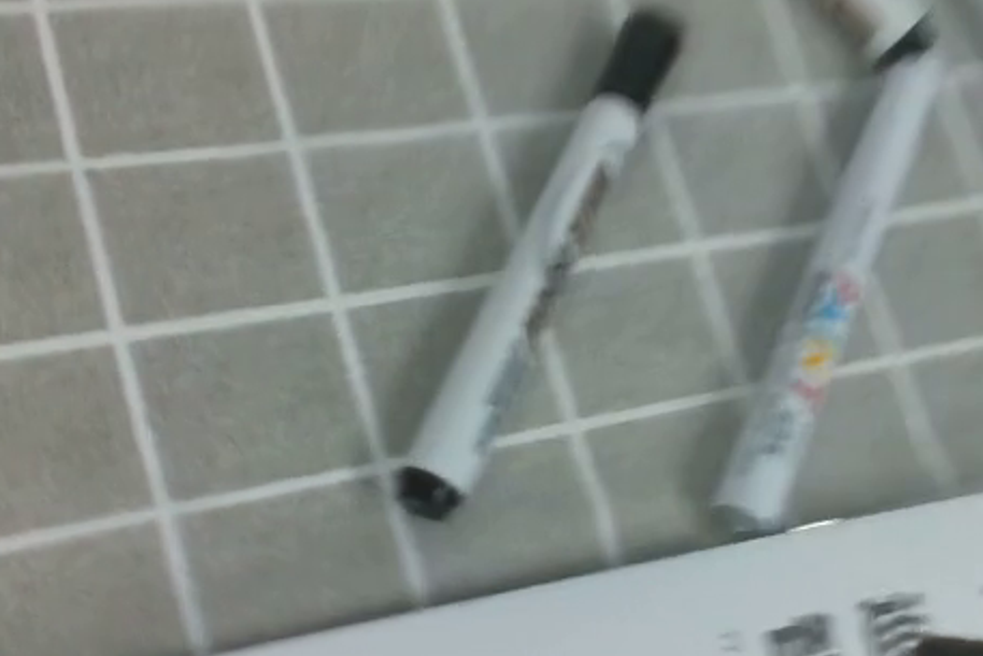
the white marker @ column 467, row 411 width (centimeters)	1.4
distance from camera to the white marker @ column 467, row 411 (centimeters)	28.2
